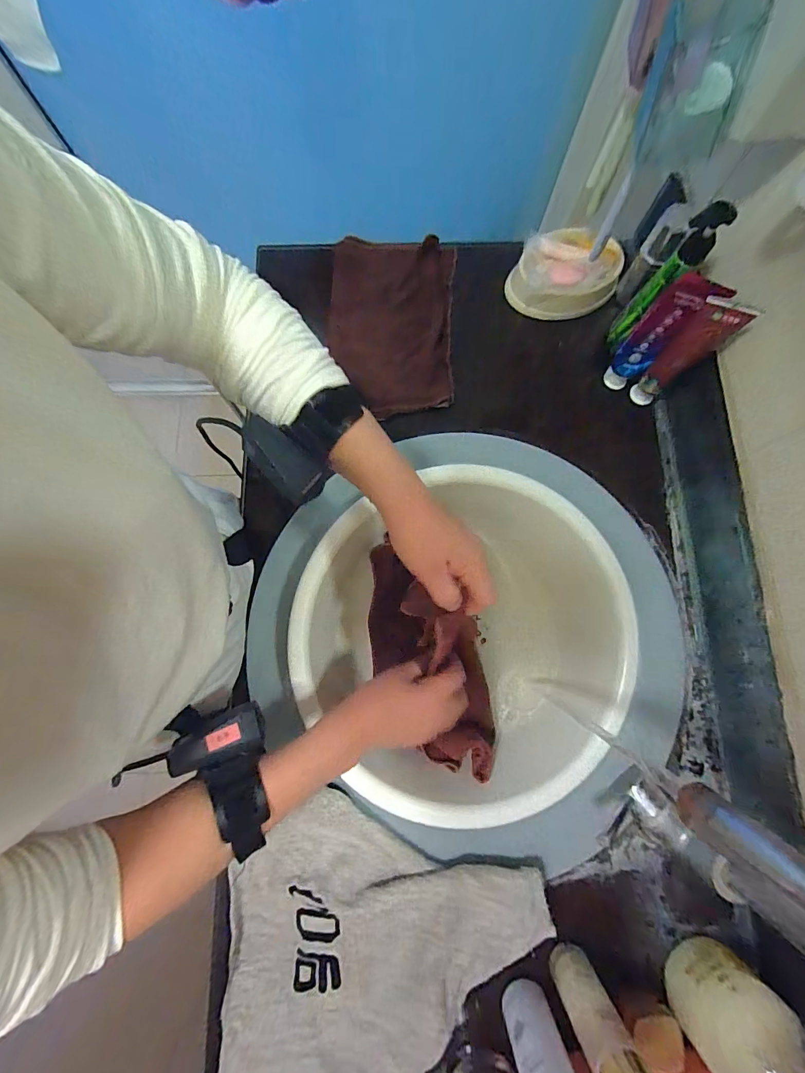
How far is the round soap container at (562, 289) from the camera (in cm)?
54.7
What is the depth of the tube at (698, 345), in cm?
45.7
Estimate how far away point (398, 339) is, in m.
0.536
